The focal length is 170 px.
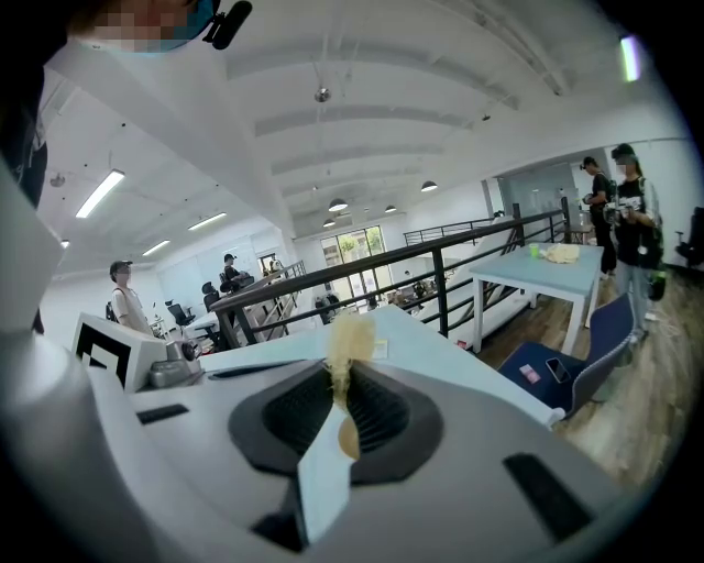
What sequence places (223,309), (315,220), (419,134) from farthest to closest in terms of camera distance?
(315,220)
(419,134)
(223,309)

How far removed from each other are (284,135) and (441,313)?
3877 mm

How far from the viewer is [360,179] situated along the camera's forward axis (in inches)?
198.74

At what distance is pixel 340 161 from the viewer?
153.65 inches

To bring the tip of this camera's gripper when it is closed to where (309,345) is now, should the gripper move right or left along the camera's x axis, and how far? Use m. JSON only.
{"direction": "left", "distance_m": 0.144}

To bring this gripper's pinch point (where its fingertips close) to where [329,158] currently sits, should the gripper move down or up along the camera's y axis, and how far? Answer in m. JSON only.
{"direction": "up", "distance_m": 3.183}

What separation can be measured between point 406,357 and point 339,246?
6340 mm

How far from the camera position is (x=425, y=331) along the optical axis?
0.563 m

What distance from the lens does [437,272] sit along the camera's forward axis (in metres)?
1.117

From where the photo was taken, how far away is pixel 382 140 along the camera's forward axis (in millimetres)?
3397

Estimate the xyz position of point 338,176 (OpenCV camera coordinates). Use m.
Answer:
(-0.194, -3.215, 4.622)

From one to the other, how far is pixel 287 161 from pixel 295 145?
506mm

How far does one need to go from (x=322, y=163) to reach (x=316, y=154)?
41.1 centimetres

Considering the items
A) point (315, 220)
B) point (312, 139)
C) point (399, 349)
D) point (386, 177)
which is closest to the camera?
point (399, 349)

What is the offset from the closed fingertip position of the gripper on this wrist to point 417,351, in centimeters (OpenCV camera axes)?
(23.7, 17.1, 37.2)

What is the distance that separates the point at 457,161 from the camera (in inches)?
156.16

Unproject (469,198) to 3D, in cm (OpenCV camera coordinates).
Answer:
(389.5, -257.9, 417.0)

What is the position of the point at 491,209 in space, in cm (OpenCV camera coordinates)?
(428.1, -208.8, 370.4)

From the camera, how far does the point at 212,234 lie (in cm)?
394.9

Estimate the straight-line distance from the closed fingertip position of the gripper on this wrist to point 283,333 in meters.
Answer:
2.202

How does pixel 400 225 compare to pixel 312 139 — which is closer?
pixel 312 139

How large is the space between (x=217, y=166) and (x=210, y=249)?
3771mm

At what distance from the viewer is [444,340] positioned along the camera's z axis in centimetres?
48.3

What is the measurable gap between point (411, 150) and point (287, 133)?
3562mm

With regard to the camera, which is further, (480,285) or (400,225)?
(400,225)

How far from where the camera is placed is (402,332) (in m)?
0.602

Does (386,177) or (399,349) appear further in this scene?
(386,177)
